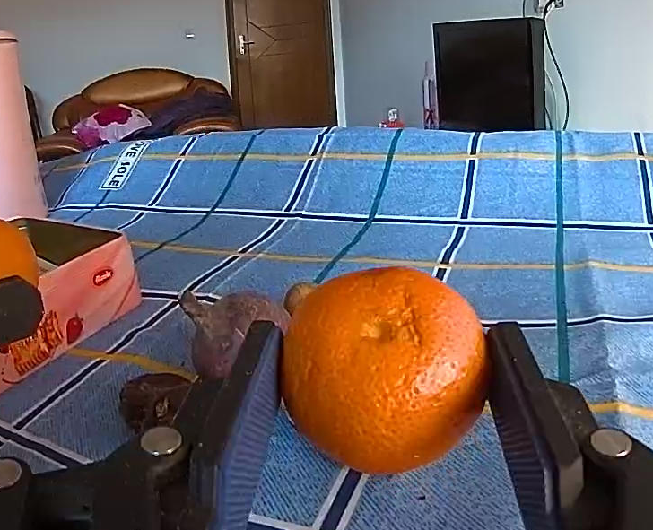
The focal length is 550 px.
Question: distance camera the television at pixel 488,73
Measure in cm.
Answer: 177.0 centimeters.

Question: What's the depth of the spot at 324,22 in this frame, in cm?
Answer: 430.6 centimeters.

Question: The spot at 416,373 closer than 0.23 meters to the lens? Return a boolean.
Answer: True

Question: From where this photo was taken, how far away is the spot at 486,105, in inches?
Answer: 72.7 inches.

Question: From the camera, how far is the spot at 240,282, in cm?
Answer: 36.8 centimeters.

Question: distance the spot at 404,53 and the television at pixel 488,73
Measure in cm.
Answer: 133.3 centimeters.

